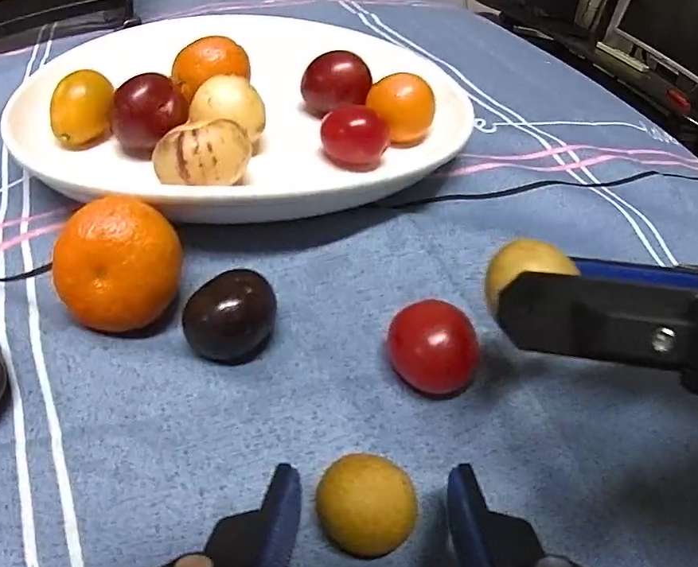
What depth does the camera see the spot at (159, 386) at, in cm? 14.1 cm, roughly.
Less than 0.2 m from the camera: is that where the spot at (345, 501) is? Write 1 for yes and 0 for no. 1
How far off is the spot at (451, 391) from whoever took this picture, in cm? Somewhere near 14.8 cm.
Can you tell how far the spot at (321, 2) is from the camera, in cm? It's about 45.2 cm away.
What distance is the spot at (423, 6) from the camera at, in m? It's roughly 0.504 m from the lens.
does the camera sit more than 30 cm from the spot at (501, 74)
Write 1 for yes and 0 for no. 1
